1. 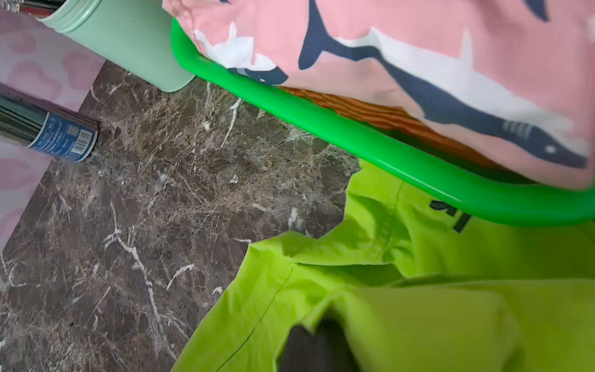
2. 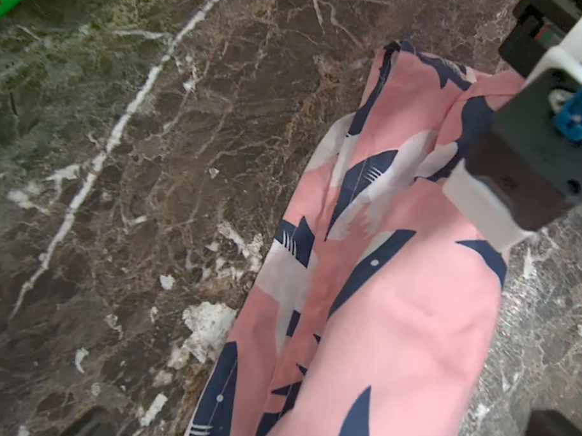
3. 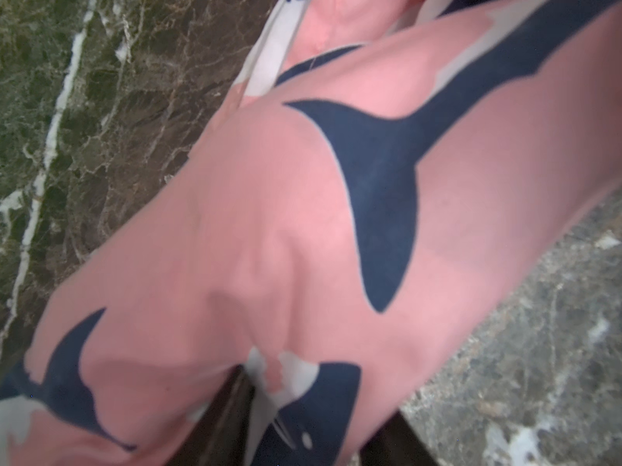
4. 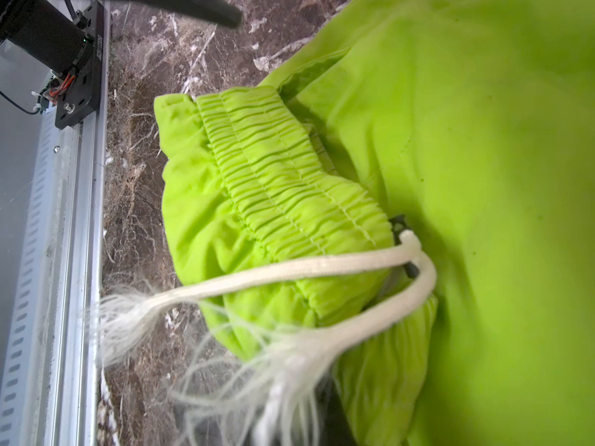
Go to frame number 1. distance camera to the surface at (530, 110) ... 132 mm
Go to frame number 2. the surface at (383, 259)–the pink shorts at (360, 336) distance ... 37 mm
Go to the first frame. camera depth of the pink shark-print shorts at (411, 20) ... 151 mm
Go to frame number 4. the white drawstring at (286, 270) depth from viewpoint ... 88 mm
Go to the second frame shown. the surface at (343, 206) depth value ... 278 mm
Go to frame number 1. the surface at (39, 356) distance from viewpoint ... 495 mm
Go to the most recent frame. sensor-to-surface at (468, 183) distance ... 115 mm
